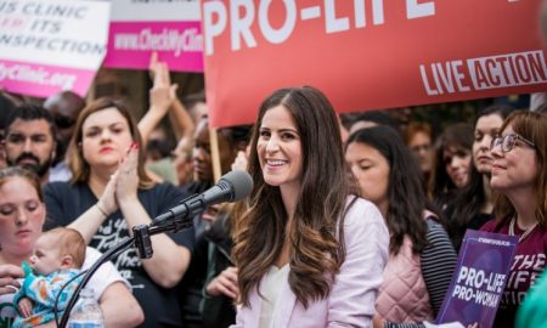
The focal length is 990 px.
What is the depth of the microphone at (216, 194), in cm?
357.0
